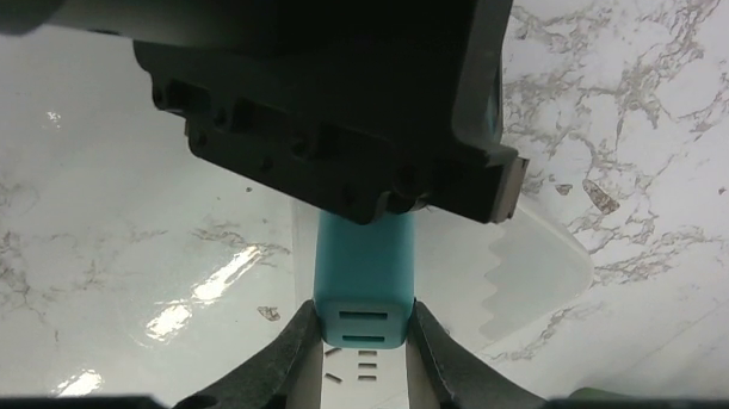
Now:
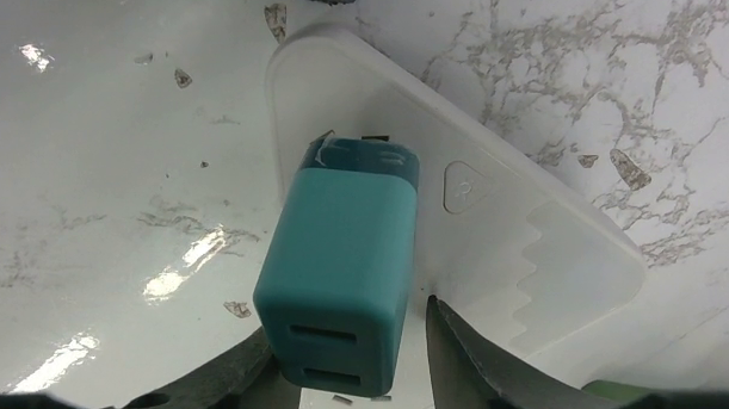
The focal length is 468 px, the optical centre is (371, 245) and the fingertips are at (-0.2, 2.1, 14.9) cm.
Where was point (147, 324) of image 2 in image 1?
[193, 325]
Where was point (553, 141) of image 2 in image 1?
[533, 172]
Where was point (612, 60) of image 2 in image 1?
[579, 107]
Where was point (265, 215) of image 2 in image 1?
[295, 231]
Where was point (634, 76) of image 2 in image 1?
[598, 120]
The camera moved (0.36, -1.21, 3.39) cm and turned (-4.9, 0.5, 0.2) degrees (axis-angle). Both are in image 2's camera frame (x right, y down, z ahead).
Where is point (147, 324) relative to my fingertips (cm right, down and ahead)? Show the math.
Match in image 1: (193, 325)
Lens distortion: small
Without the rotation = (193, 325) rotated by (4.9, -0.5, -0.2) degrees = (190, 285)
Parallax in x = 190 - 147 = 43 px
Pixels from centre = 190 - 371 = -181 px
Depth = (focal length * move right - pixels from centre * move ahead) / parallax = (468 * 0.36 - (-181) * 3.39) / 43 = (168.48 - (-613.59)) / 43 = 782.07 / 43 = 18.2 cm
Right of the camera = (x - centre x) * depth / focal length = (147 - 371) * 18.2 / 468 = -8.7 cm
Down from the camera = (y - centre y) * depth / focal length = (324 - 245) * 18.2 / 468 = 3.1 cm
Offset = (right, down, depth) - fingertips = (-8.7, 3.1, 18.2) - (-0.2, 2.1, 14.9) = (-8.5, 1.0, 3.3) cm
Would the fingertips close on that exact spot? no
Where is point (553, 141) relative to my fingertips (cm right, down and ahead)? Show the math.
Match in image 1: (533, 172)
Lens distortion: small
Without the rotation = (533, 172) rotated by (4.9, -0.5, -0.2) degrees = (531, 130)
Parallax in x = 531 - 553 = -22 px
Pixels from centre = 531 - 371 = 160 px
Depth = (focal length * move right - pixels from centre * move ahead) / parallax = (468 * 0.36 - 160 * 3.39) / (-22) = (168.48 - 542.4) / (-22) = -373.92 / (-22) = 17.0 cm
Right of the camera = (x - centre x) * depth / focal length = (553 - 371) * 17.0 / 468 = 6.6 cm
Down from the camera = (y - centre y) * depth / focal length = (141 - 245) * 17.0 / 468 = -3.8 cm
Offset = (right, down, depth) - fingertips = (6.6, -3.8, 17.0) - (-0.2, 2.1, 14.9) = (6.8, -5.9, 2.1) cm
Would the fingertips close on that exact spot? no
